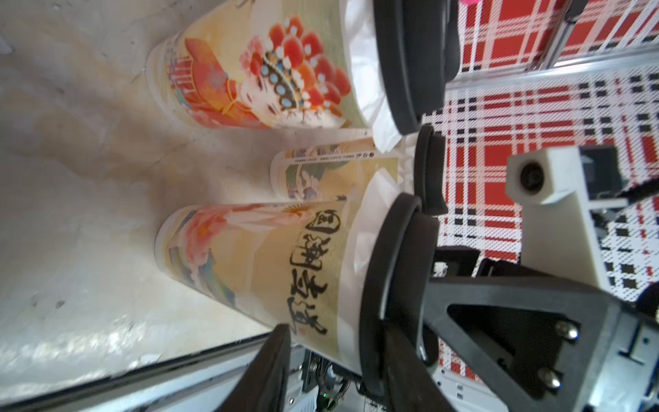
The estimated depth of point (126, 191) from the camera is one hundred forty-six millimetres.
Point (293, 331) lies at a distance from the dull stained tabletop at (71, 214) of about one hundred thirty-six millimetres.
The segment joining point (126, 191) and point (138, 257) has a length of forty-one millimetres.
